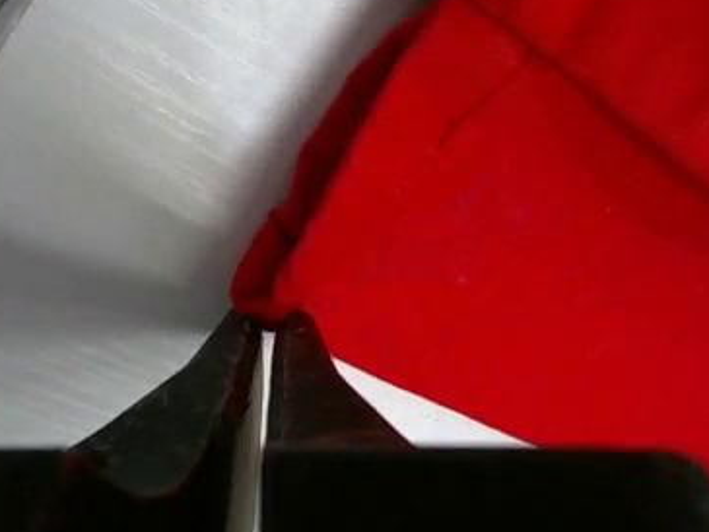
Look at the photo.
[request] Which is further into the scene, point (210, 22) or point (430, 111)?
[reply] point (430, 111)
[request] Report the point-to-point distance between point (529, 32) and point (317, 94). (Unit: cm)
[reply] 3.9
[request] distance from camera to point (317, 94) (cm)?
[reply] 13.2
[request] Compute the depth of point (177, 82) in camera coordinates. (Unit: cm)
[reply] 12.2
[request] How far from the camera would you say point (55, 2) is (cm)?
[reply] 10.9
